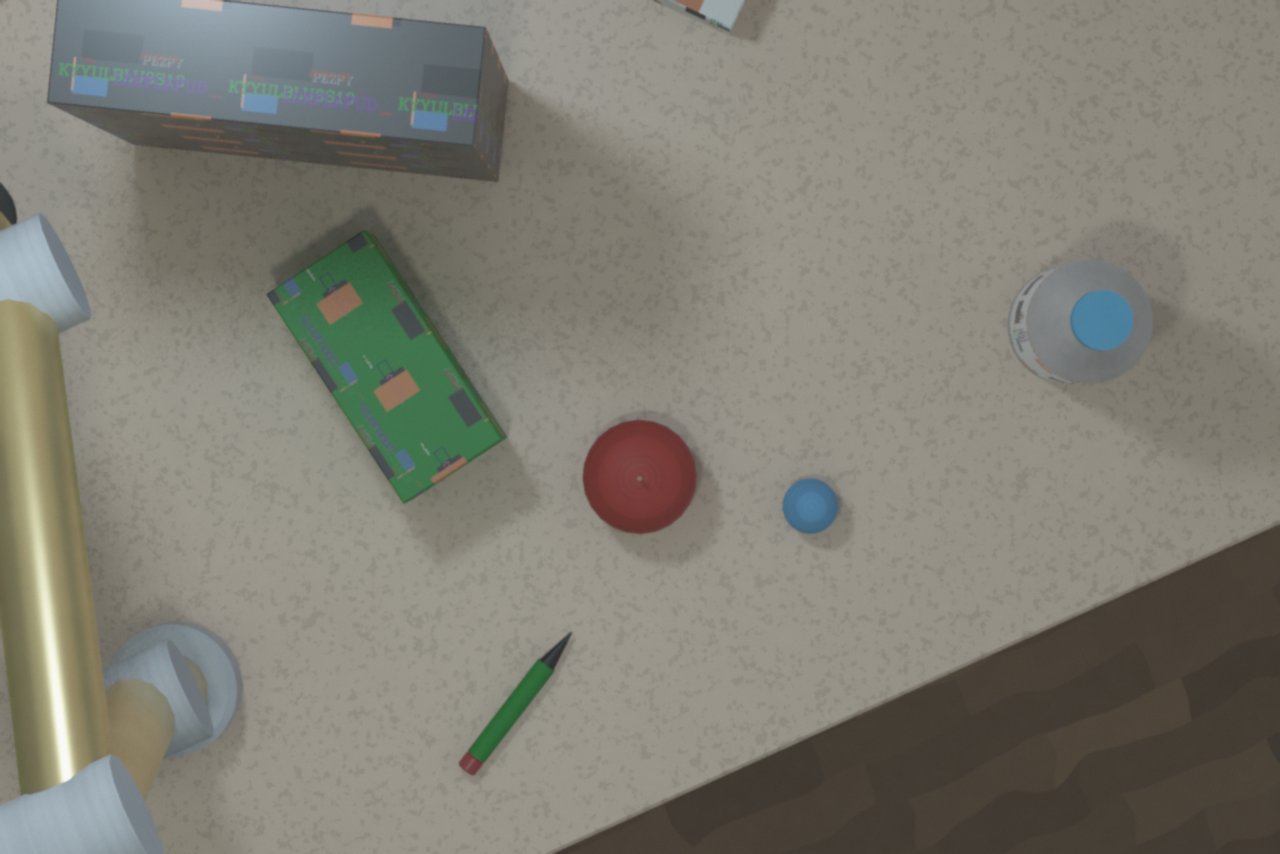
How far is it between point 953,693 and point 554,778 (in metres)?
0.769

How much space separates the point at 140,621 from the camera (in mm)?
1946

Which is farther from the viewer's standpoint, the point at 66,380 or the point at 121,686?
the point at 66,380

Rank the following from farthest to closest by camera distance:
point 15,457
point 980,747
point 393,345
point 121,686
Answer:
point 980,747 → point 393,345 → point 121,686 → point 15,457

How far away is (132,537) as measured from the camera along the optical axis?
6.382 feet

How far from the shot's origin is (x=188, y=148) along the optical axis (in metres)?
1.921

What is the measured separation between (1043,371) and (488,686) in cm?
34.5

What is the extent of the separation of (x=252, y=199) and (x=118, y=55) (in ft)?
0.958

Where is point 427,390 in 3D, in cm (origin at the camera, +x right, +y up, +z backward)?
(-11.1, 1.9, -187.0)

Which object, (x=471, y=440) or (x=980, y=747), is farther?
(x=980, y=747)

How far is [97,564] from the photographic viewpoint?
6.383ft

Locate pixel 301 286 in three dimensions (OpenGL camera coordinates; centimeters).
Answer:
(-17.6, 7.3, -187.0)

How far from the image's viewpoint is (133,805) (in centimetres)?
150.4

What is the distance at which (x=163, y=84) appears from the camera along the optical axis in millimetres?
1657

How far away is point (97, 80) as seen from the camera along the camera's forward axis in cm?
165.7

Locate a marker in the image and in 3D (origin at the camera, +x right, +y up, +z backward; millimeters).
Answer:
(512, 709), at (-69, -152, -1935)

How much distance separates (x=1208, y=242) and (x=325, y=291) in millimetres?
478

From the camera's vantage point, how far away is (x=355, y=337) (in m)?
1.870
